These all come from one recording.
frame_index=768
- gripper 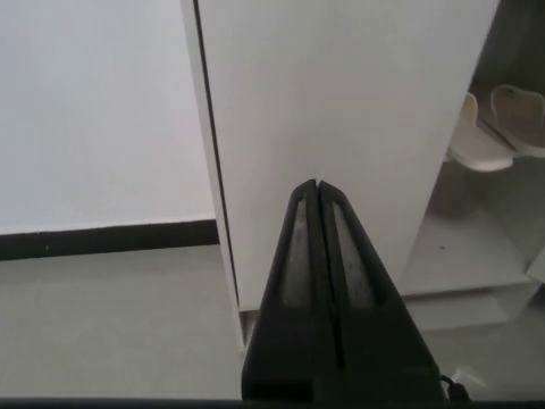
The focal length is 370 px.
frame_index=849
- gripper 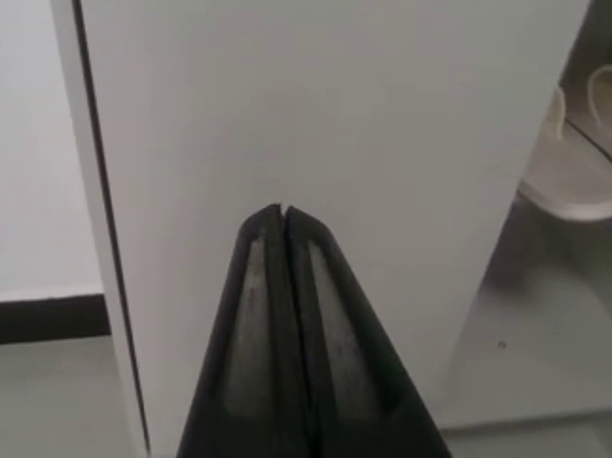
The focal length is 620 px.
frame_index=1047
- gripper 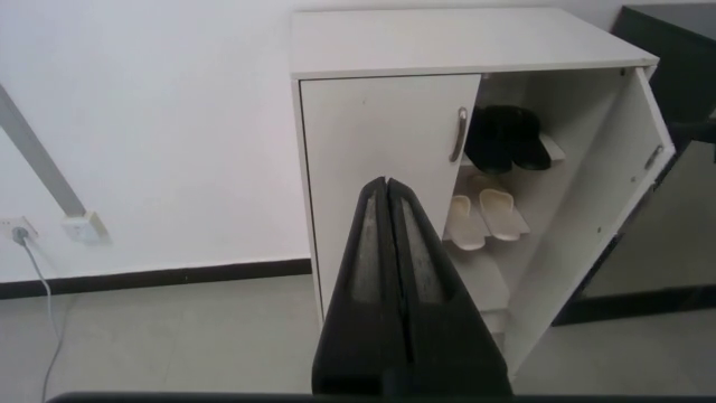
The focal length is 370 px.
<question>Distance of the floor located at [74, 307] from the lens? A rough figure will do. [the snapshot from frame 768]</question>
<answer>0.67 metres</answer>
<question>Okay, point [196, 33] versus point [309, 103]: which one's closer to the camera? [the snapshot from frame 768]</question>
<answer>point [196, 33]</answer>
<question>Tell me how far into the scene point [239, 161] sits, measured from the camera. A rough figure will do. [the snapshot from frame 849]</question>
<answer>0.29 metres</answer>
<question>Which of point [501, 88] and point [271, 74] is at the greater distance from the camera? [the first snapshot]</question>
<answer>point [501, 88]</answer>
